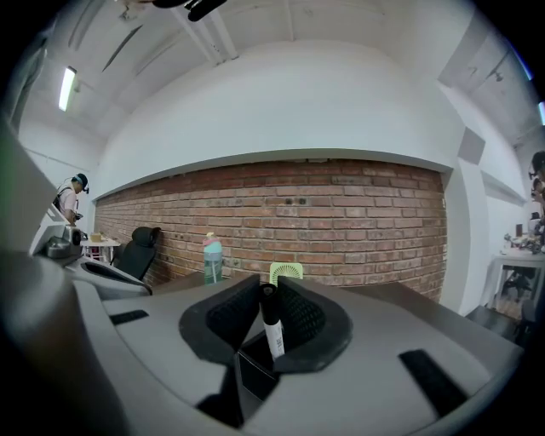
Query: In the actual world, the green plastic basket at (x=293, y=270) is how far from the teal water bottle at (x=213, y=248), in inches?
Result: 13.5 inches
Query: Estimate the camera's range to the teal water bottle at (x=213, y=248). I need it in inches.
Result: 19.7 inches
